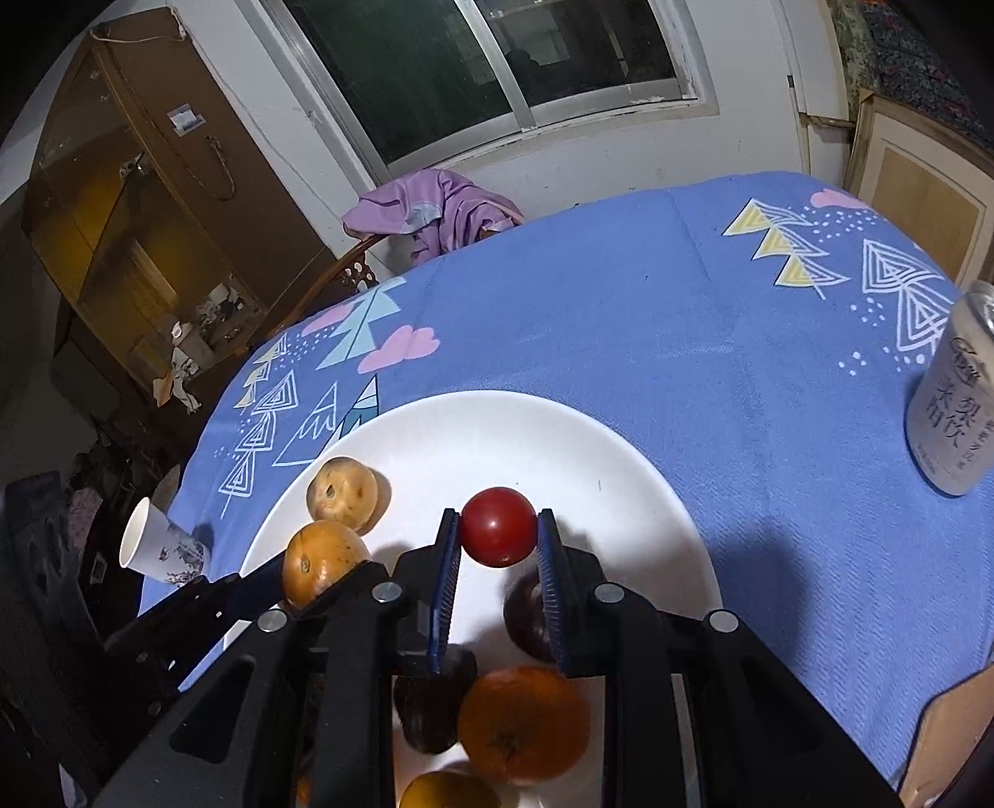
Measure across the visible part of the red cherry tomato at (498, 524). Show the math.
Real size ≈ 2.6 cm
Endpoints: (498, 486), (498, 567)
Size in the image = 567 - 486 = 81 px
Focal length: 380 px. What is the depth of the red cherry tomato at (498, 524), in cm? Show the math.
Depth = focal length * real size / size in the image = 380 * 2.6 / 81 = 12.2 cm
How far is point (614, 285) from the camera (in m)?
0.264
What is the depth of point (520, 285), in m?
0.309
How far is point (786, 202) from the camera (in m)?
0.239
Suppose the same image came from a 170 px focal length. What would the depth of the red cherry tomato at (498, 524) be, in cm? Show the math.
Depth = focal length * real size / size in the image = 170 * 2.6 / 81 = 5.5 cm
